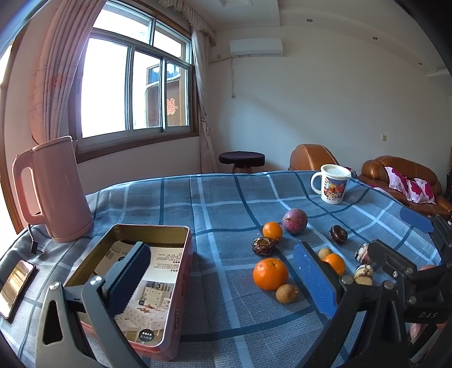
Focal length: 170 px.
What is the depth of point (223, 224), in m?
0.357
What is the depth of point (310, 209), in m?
0.412
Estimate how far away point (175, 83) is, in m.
1.858
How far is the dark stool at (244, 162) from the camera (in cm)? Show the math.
Physical span: about 56.6 cm
Edges: (220, 162), (264, 162)
Apparent span = 264 - 220 = 44 px
Distance = focal length * physical span / apparent span = 170 * 56.6 / 44 = 218.7 cm
